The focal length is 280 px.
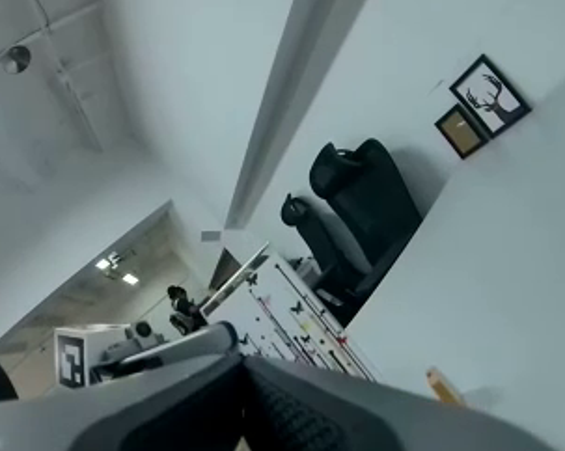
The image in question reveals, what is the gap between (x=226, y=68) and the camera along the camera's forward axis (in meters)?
1.099

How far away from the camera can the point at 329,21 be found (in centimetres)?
81.5

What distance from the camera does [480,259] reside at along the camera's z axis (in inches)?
14.78

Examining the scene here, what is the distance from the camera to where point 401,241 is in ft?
2.708

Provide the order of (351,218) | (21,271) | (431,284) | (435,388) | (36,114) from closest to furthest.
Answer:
1. (435,388)
2. (431,284)
3. (351,218)
4. (36,114)
5. (21,271)

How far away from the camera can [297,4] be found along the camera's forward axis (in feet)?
2.381

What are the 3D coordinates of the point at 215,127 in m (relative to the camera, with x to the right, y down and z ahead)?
(-0.373, -0.553, 1.507)

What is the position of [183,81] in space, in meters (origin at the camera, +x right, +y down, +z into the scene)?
(-0.537, -0.803, 1.399)

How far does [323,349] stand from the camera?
189 mm

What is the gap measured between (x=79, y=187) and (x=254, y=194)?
1.948 m

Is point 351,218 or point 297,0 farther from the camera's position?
point 351,218

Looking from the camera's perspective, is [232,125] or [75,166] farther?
[75,166]

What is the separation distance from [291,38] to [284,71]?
0.531 ft

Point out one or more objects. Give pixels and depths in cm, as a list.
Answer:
- holder [444, 390]: 20.0 cm

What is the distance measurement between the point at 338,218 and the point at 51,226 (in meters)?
2.676

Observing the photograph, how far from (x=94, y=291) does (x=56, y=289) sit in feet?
5.256

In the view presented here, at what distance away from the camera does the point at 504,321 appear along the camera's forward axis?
9.85 inches

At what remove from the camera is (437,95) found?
2.502 ft
